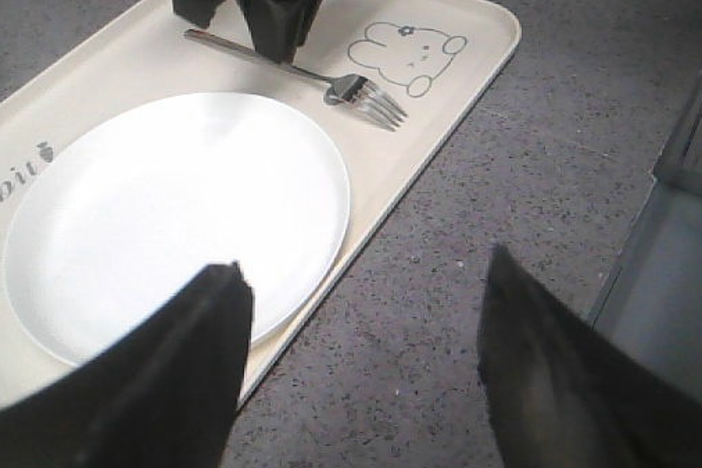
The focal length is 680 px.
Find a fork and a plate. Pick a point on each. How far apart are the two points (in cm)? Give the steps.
Fork: pixel (354, 90), depth ≈ 44.0 cm
Plate: pixel (185, 184), depth ≈ 39.9 cm
Difference across the image ≈ 11.5 cm
Depth difference = 44.0 - 39.9 = 4.1 cm
Distance = sqrt(difference across the image^2 + depth difference^2) = sqrt(11.5^2 + 4.1^2) = 12.2 cm
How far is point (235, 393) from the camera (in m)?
0.114
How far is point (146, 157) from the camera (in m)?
0.414
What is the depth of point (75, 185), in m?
0.397
